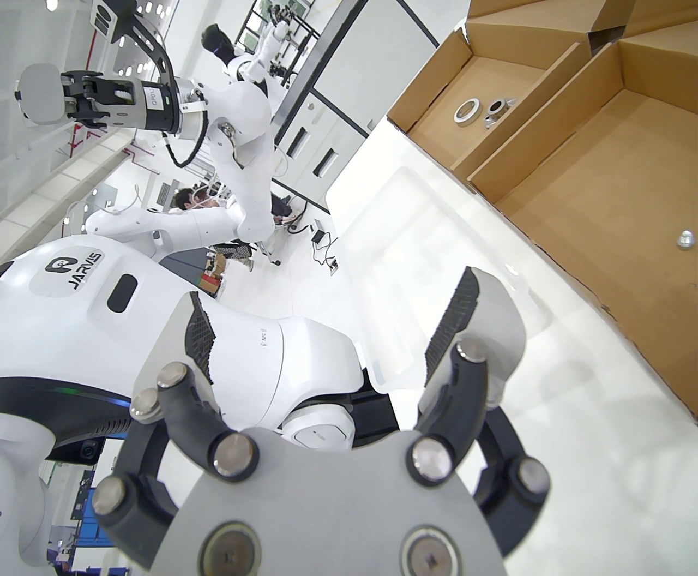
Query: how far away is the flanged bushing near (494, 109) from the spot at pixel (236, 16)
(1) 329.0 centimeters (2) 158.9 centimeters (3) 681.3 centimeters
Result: (3) 681.3 centimeters
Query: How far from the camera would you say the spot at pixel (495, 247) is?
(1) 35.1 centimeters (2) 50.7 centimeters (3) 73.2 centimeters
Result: (1) 35.1 centimeters
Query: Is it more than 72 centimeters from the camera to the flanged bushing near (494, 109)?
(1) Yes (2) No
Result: (2) No
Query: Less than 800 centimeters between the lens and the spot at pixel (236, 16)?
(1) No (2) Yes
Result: (2) Yes
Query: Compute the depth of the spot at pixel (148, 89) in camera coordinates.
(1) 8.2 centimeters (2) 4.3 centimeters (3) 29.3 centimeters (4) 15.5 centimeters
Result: (3) 29.3 centimeters
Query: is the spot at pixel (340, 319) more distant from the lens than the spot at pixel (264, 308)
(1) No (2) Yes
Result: (1) No
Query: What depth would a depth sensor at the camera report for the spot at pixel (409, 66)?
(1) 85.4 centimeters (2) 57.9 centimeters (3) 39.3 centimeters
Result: (1) 85.4 centimeters
